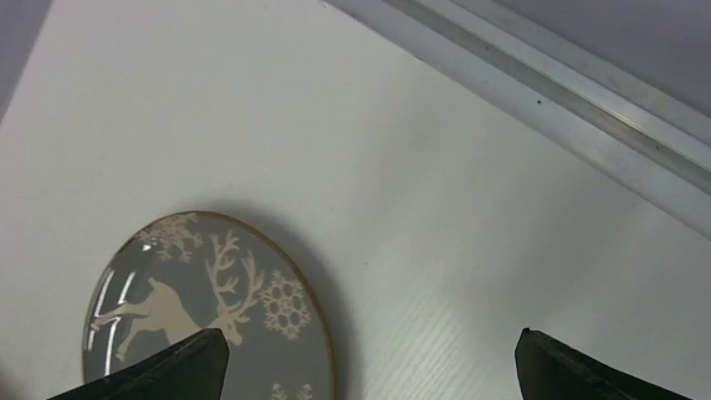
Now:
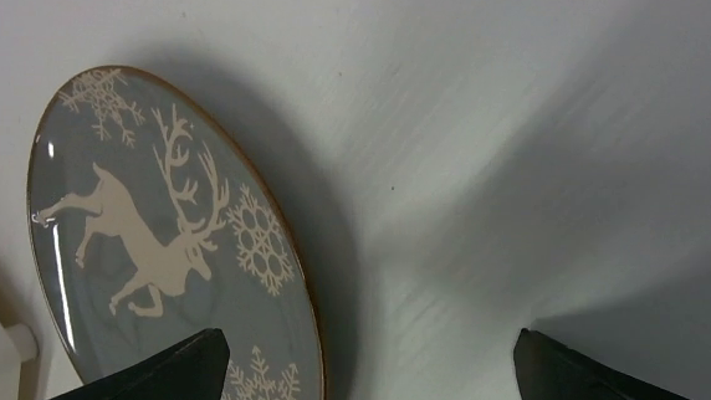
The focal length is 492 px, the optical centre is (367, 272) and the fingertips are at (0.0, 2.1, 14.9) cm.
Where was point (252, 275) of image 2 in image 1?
[275, 330]
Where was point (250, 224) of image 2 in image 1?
[277, 296]
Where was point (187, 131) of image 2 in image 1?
[236, 245]
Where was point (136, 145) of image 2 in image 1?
[191, 261]
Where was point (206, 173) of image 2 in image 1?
[246, 270]
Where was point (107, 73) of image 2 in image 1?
[183, 216]
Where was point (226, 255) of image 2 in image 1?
[256, 322]
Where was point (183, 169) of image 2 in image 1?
[227, 271]
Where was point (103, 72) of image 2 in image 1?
[180, 216]
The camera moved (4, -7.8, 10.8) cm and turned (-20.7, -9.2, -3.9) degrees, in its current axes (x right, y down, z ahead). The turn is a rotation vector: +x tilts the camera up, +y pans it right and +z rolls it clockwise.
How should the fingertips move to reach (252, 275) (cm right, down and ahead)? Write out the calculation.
Same point in image 1: (275, 330)
Lens distortion: small
Without the rotation = (275, 330) rotated by (20.7, 9.2, 3.9) degrees = (357, 146)
Disparity in y = 146 - 275 = -129 px
Pixels from centre = 146 - 272 = -126 px
Depth = (focal length · move down - pixels from centre · move ahead) / disparity = (492 · (-7.8) - (-126) · 10.8) / (-129) = (-3837.6 - (-1360.8)) / (-129) = -2476.8 / (-129) = 19.2 cm
Right of the camera = (x - centre x) · depth / focal length = (252 - 367) · 19.2 / 492 = -4.5 cm
Down from the camera = (y - centre y) · depth / focal length = (275 - 272) · 19.2 / 492 = 0.1 cm
Offset = (right, down, depth) - fingertips = (-4.5, 0.1, 19.2) - (0.0, 2.1, 14.9) = (-4.5, -2.0, 4.3) cm
Would closing now pinch that exact spot? no
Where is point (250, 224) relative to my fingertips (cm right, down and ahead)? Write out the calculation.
Same point in image 1: (277, 296)
Lens distortion: small
Without the rotation = (277, 296) rotated by (20.7, 9.2, 3.9) degrees = (360, 110)
Disparity in y = 110 - 224 = -114 px
Pixels from centre = 110 - 272 = -162 px
Depth = (focal length · move down - pixels from centre · move ahead) / disparity = (492 · (-7.8) - (-162) · 10.8) / (-114) = (-3837.6 - (-1749.6)) / (-114) = -2088 / (-114) = 18.3 cm
Right of the camera = (x - centre x) · depth / focal length = (250 - 367) · 18.3 / 492 = -4.4 cm
Down from the camera = (y - centre y) · depth / focal length = (224 - 272) · 18.3 / 492 = -1.8 cm
Offset = (right, down, depth) - fingertips = (-4.4, -1.8, 18.3) - (0.0, 2.1, 14.9) = (-4.4, -3.9, 3.4) cm
Would closing now pinch that exact spot? no
